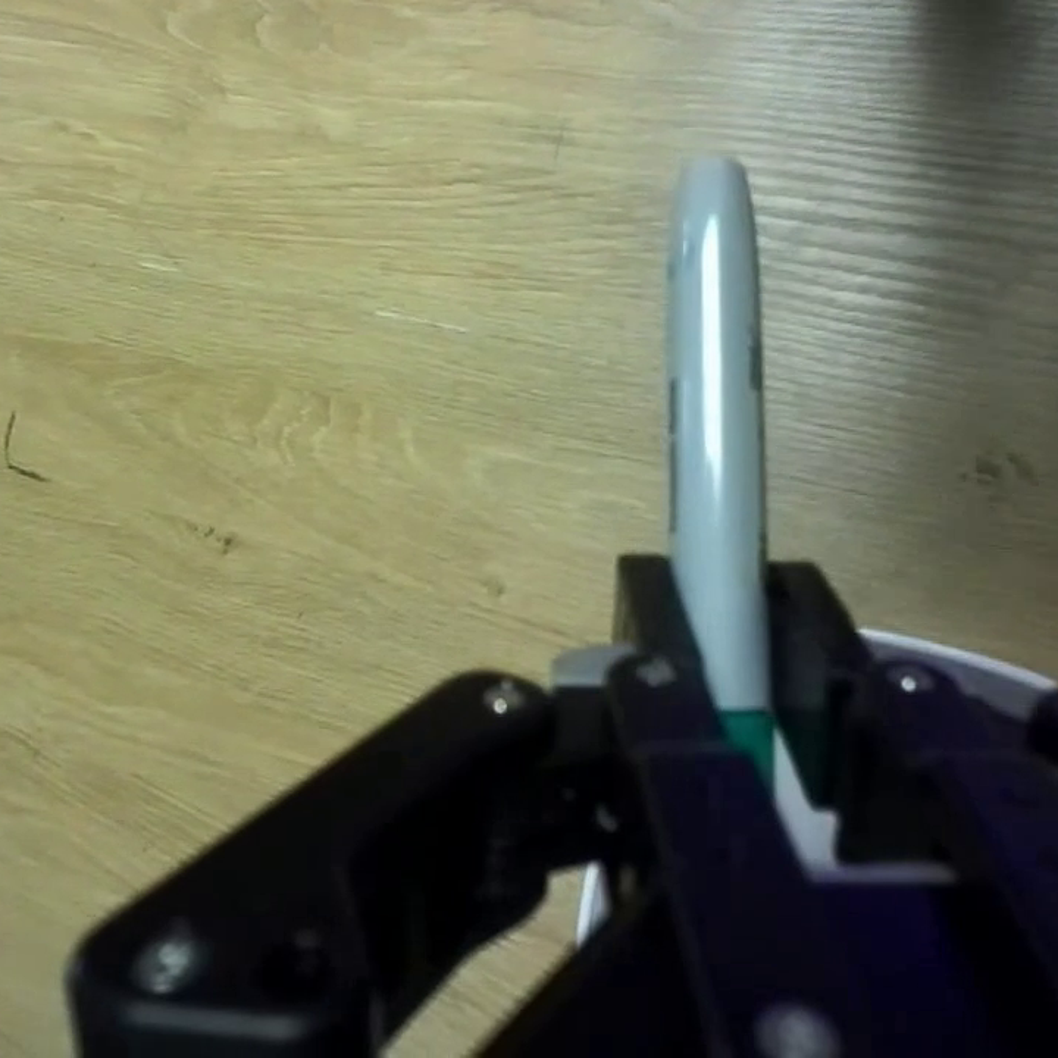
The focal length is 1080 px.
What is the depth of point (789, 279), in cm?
38.3
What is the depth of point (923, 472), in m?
0.366
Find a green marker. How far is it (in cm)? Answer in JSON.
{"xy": [716, 426], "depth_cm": 16.2}
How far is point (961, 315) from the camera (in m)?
0.364
